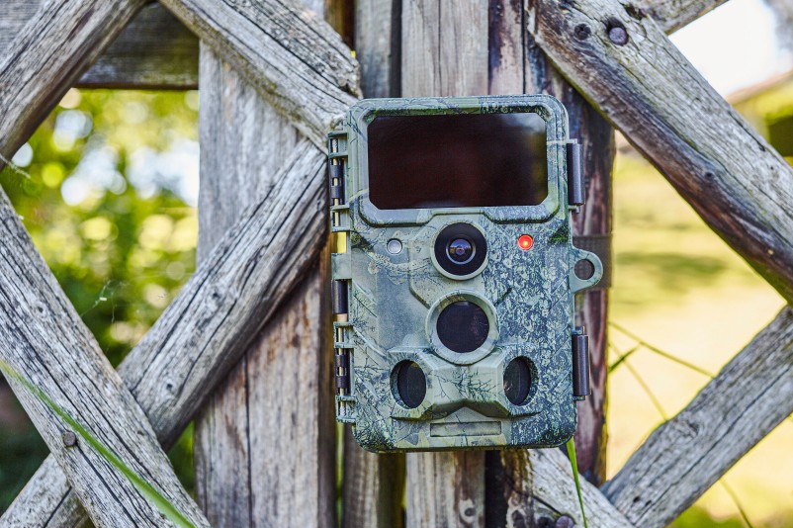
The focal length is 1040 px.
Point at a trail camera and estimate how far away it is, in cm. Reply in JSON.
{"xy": [459, 273], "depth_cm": 38.7}
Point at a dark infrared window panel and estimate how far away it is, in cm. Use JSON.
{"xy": [457, 160], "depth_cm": 40.7}
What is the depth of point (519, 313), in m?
0.39
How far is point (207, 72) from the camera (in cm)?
46.3
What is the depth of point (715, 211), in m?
0.44
